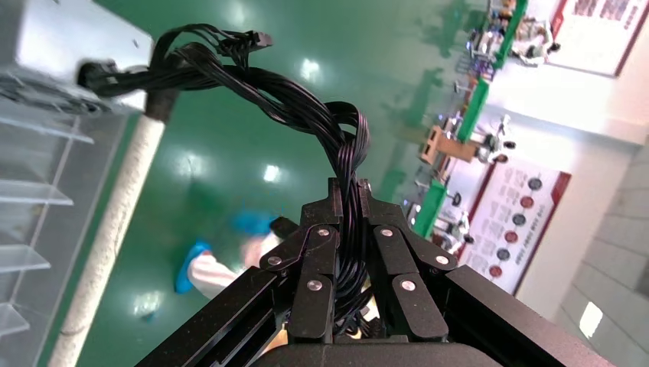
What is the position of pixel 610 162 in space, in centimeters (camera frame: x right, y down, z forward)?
(325.2, -28.4, 378.7)

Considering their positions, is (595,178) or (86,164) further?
(595,178)

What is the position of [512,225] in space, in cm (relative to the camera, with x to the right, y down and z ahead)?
(232.8, 48.6, 415.9)

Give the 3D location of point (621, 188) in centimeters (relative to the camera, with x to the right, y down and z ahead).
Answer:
(328.9, 1.4, 368.2)

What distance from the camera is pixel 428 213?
12.456 ft

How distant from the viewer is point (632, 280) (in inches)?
121.95

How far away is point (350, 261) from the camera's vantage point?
13.6 centimetres

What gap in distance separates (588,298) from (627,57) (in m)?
2.728

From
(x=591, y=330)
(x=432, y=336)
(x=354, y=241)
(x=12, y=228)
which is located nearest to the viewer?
(x=432, y=336)

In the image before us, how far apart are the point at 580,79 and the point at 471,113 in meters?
1.425

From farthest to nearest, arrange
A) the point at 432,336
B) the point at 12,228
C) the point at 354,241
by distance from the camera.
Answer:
the point at 12,228
the point at 354,241
the point at 432,336

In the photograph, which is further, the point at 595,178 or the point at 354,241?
the point at 595,178

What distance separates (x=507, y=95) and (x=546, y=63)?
564 millimetres

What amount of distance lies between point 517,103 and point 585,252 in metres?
1.939

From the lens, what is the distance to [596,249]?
12.184 feet

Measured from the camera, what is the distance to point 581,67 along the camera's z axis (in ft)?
12.759

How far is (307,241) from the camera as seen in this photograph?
0.375ft

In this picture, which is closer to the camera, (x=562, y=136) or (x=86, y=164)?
(x=86, y=164)

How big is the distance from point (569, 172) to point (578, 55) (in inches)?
54.61

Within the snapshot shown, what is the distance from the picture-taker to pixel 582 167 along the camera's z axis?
388.9 cm

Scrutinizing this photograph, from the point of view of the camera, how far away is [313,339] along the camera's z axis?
72 millimetres

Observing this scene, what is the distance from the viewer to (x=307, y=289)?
87 millimetres

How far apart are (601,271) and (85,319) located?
180.09 inches
